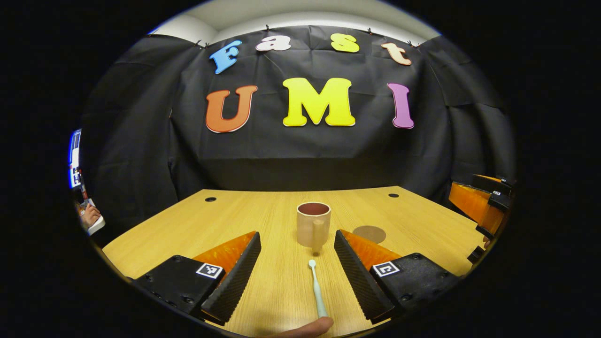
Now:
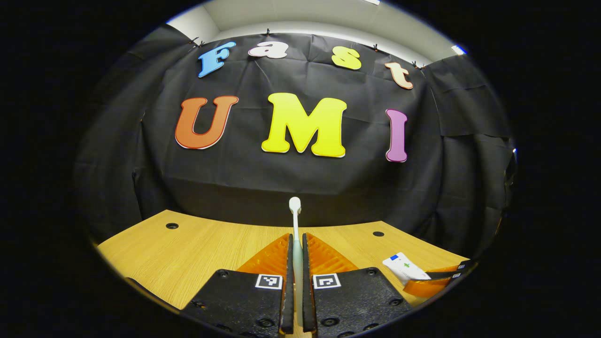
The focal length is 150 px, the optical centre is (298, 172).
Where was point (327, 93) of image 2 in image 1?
[333, 74]
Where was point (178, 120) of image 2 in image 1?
[206, 111]
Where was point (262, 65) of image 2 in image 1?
[271, 57]
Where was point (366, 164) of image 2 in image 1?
[376, 130]
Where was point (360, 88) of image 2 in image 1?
[362, 67]
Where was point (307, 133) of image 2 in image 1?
[320, 108]
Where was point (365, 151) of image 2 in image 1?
[373, 119]
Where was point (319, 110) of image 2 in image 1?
[328, 88]
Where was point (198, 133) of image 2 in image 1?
[227, 119]
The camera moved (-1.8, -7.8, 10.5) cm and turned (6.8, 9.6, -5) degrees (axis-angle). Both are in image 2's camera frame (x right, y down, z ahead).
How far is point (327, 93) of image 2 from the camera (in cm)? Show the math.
Same point in image 1: (333, 74)
Lens distortion: too large to triangulate
Depth ≈ 60.7 cm
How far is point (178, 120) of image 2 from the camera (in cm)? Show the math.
Same point in image 1: (206, 111)
Lens distortion: too large to triangulate
Depth ≈ 49.5 cm
